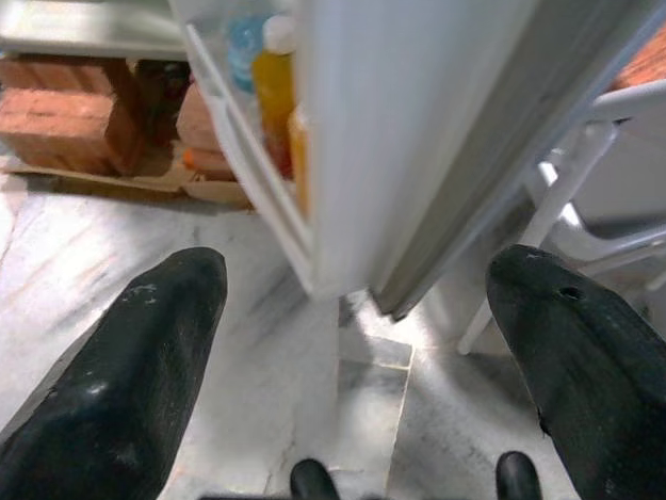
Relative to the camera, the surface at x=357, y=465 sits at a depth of 68.7 cm.
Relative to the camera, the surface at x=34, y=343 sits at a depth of 75.7 cm.
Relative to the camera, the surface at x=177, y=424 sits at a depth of 7.2 cm.
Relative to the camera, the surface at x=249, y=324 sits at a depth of 77.2 cm.
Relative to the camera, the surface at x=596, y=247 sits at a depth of 42.8 cm.
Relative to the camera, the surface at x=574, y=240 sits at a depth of 42.9 cm.
